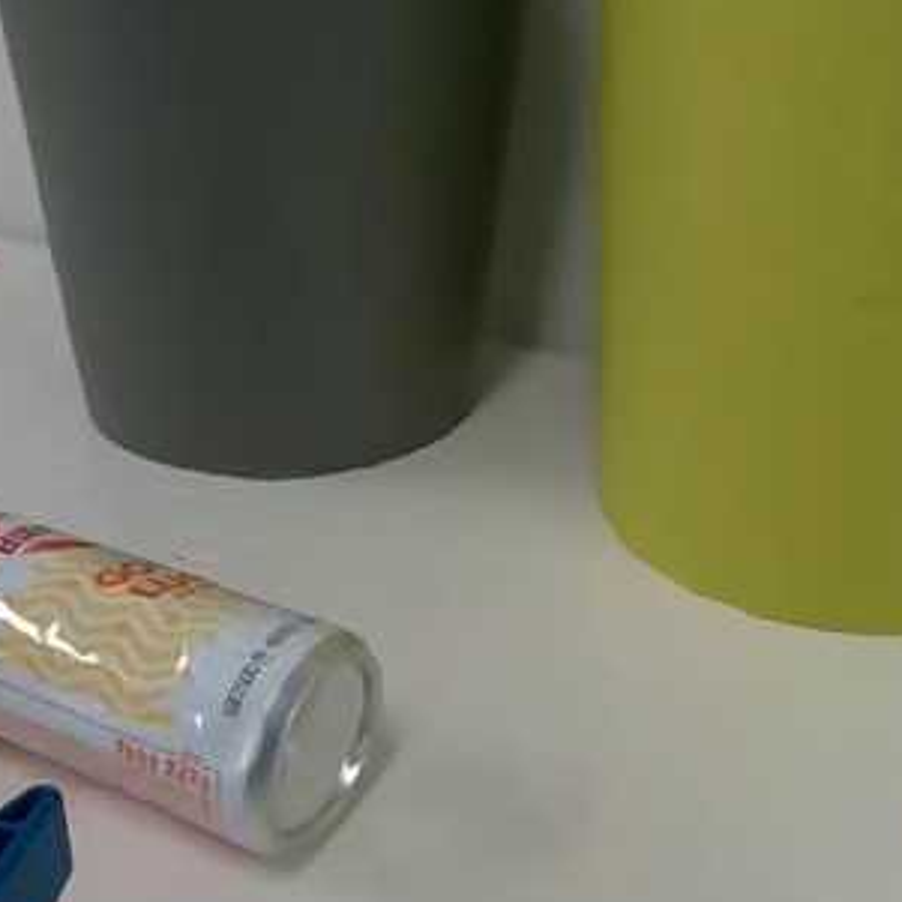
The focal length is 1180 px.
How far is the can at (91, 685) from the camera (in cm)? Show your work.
Physical size: about 5.0 cm
Edge pixels: (61, 763), (143, 557)
Apparent size = sqrt((143 - 61)^2 + (763 - 557)^2) = 222 px
Distance = focal length * physical size / apparent size = 1180 * 5.0 / 222 = 26.6 cm
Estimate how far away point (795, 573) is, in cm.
35.6
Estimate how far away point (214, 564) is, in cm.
37.5
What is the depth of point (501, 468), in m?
0.444
